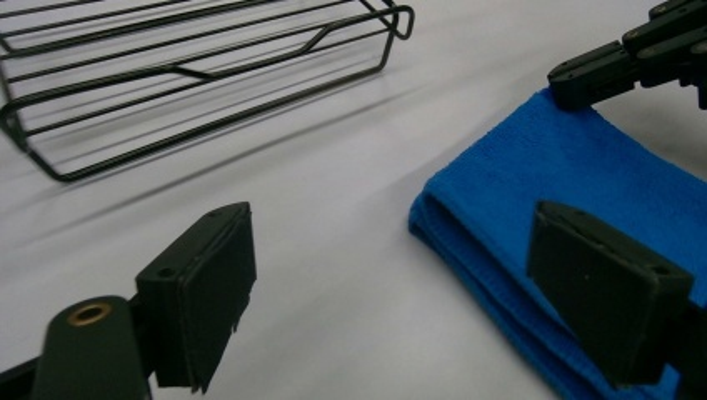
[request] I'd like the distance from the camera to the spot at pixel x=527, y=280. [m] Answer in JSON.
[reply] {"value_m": 0.154}
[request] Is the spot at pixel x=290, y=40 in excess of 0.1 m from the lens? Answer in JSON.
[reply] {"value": true}
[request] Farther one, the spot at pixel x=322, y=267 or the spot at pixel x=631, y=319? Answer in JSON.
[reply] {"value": "spot at pixel x=322, y=267"}
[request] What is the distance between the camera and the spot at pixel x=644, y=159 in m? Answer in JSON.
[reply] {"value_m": 0.214}
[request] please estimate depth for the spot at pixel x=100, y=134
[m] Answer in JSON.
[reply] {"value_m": 0.190}
